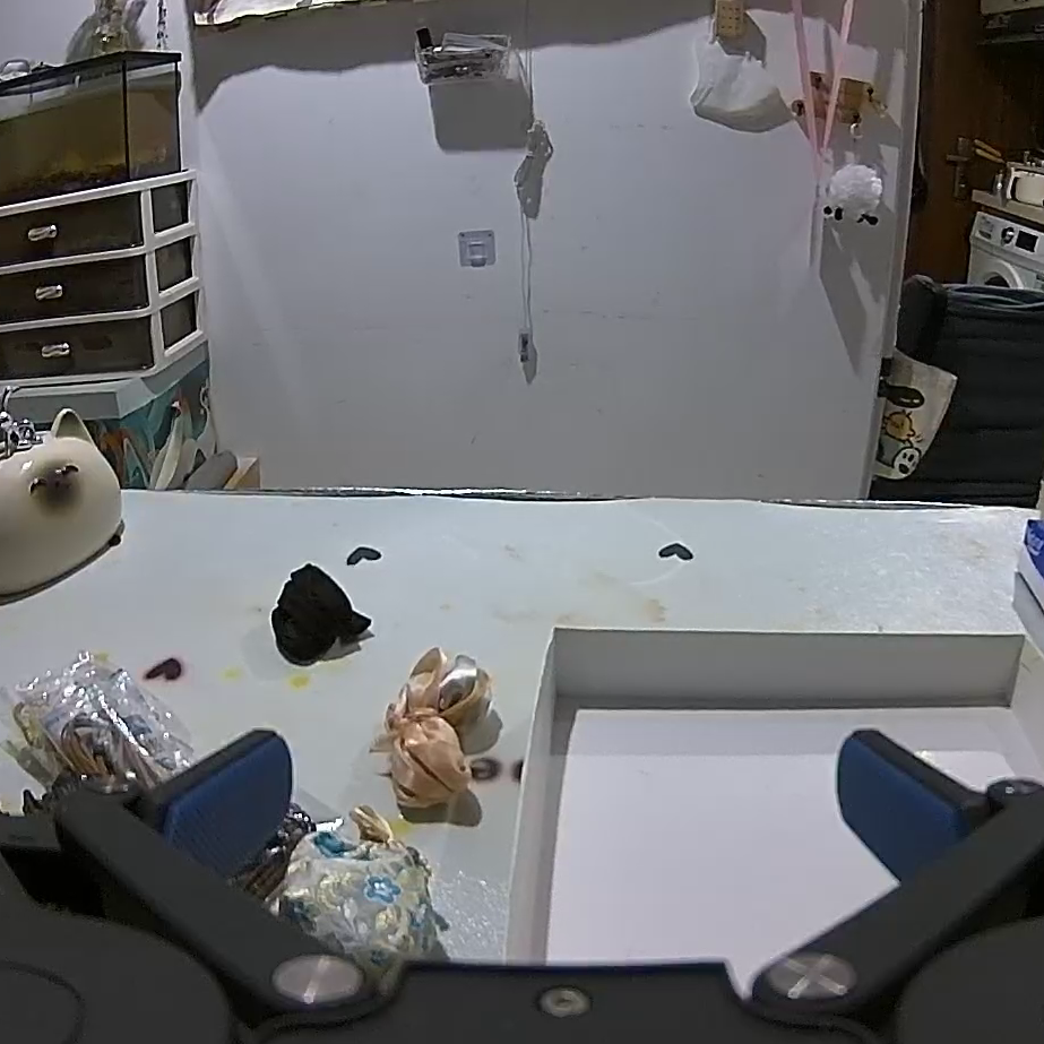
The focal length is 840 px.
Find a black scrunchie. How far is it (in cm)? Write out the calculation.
Pixel: (317, 611)
Endpoints: (281, 588), (341, 655)
Apparent span = sqrt((341 - 281)^2 + (655 - 588)^2) = 90 px
True span: about 6.3 cm
Distance from the camera = focal length * true span / apparent span = 840 * 6.3 / 90 = 58.8 cm
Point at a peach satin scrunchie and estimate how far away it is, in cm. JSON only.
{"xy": [436, 730], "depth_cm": 45.0}
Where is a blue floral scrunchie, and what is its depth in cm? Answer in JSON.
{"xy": [362, 894], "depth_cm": 32.4}
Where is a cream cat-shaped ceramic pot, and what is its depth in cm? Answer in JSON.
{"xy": [28, 526], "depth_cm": 59.2}
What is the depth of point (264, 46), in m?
1.093
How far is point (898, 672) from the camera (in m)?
0.507
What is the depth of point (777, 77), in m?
1.104
